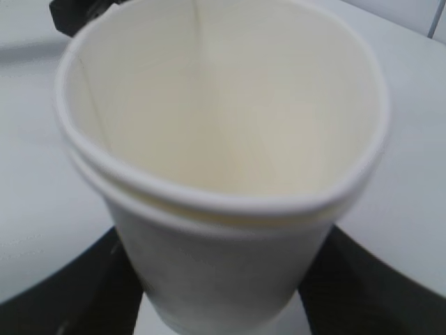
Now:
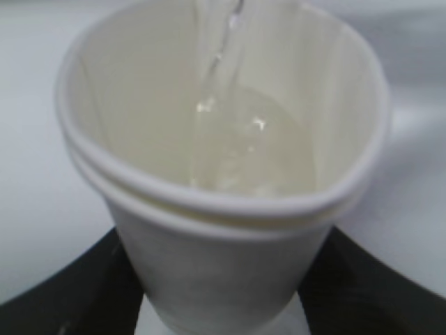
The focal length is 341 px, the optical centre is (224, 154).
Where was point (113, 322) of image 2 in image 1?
on the gripper
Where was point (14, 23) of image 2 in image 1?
out of view
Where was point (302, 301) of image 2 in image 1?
on the gripper
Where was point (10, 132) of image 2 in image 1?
out of view
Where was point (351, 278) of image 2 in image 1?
on the gripper
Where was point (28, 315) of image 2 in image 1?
on the gripper
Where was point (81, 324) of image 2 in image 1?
on the gripper
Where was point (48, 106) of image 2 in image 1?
out of view
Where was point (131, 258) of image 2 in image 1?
on the gripper
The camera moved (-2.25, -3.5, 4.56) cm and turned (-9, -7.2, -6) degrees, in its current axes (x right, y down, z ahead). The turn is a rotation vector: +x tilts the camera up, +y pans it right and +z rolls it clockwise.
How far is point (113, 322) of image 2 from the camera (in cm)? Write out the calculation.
Match in image 1: it moves with the camera, so can't triangulate
Depth by eye ~ 7.9 cm
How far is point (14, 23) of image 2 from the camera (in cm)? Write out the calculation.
Match in image 1: out of view, so can't triangulate
Depth by eye ~ 32.5 cm
